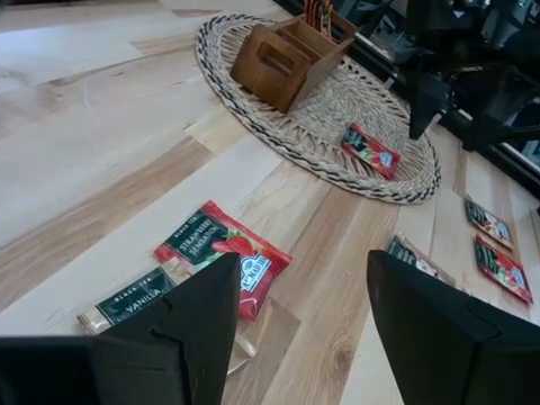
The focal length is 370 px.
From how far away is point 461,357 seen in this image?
0.061 metres

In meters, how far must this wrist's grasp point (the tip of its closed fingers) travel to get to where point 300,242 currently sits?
0.191

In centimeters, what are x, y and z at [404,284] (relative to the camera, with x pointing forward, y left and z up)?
(8.1, -3.0, -1.8)

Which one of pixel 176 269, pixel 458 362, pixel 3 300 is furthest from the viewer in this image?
pixel 176 269

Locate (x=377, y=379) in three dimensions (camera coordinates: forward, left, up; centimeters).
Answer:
(24.5, -7.3, -12.1)

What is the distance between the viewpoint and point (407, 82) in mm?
407

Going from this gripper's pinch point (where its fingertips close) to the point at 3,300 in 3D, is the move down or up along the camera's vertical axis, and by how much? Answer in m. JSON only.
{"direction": "down", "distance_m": 0.028}

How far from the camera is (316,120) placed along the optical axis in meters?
0.437

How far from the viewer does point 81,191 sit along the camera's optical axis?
0.774ft

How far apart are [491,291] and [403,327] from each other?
367 millimetres

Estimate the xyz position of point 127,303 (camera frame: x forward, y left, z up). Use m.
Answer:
(0.199, 0.078, -0.055)

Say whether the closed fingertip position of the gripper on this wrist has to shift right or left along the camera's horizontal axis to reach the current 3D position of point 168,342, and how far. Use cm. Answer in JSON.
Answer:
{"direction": "left", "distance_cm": 2.7}

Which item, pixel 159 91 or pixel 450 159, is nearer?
pixel 159 91

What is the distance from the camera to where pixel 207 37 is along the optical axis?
453 millimetres

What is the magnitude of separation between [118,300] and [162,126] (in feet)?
0.544

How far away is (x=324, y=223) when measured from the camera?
1.078 feet

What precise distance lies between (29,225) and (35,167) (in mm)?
46

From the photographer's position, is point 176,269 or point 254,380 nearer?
point 254,380

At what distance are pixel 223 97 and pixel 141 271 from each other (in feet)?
0.731

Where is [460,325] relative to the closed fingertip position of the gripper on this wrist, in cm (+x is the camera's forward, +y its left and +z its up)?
(-4.7, -2.2, -0.1)

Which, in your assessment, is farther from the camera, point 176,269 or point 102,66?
point 102,66

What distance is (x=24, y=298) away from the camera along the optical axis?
18.1cm

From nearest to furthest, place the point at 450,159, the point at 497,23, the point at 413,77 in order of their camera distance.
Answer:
the point at 497,23
the point at 413,77
the point at 450,159

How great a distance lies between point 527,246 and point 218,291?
560mm

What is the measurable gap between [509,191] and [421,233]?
1.082ft

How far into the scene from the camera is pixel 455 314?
0.066 m

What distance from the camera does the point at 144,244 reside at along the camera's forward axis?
9.14 inches
